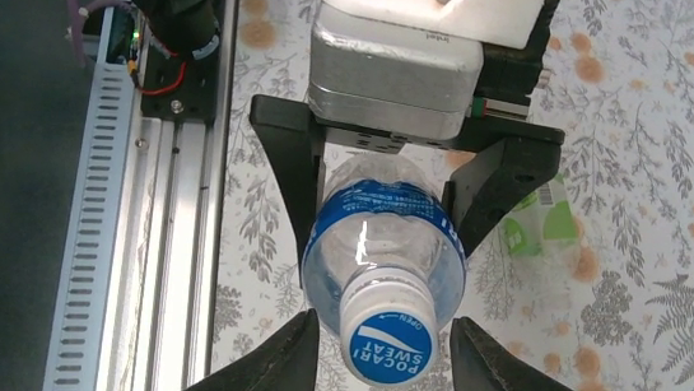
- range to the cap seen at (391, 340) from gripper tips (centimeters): 0.6
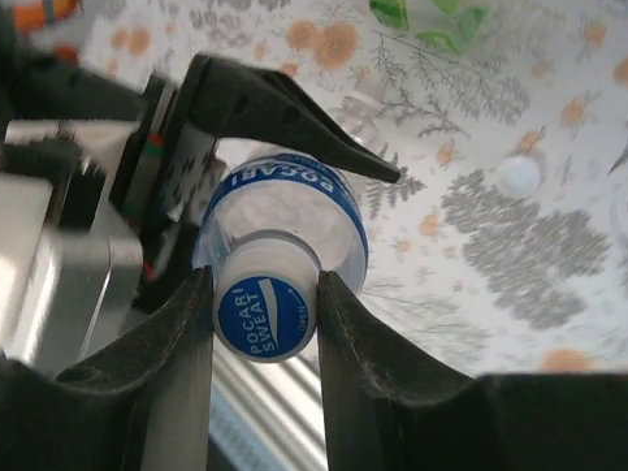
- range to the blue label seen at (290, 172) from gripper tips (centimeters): 4.4
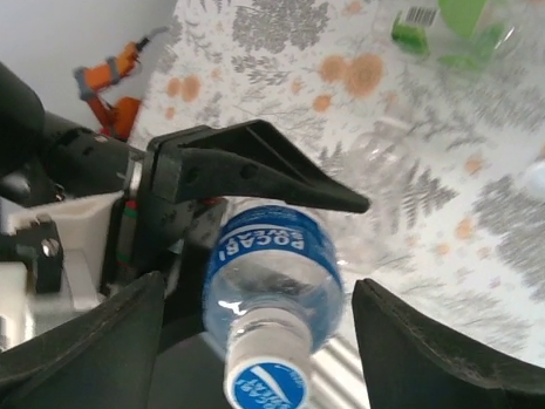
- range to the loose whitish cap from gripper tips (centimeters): 33.1
